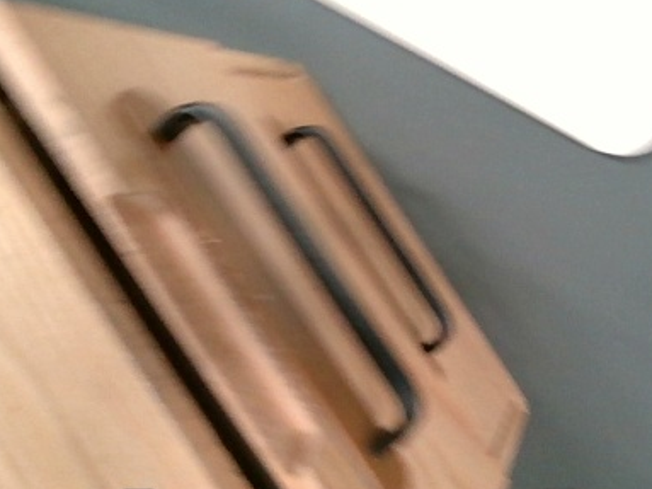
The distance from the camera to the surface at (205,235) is 28.2 cm.
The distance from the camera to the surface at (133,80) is 31.5 cm.
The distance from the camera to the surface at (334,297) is 30.9 cm.
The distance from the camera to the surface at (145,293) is 25.8 cm.
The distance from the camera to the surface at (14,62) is 26.3 cm.
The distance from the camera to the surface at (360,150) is 54.2 cm.
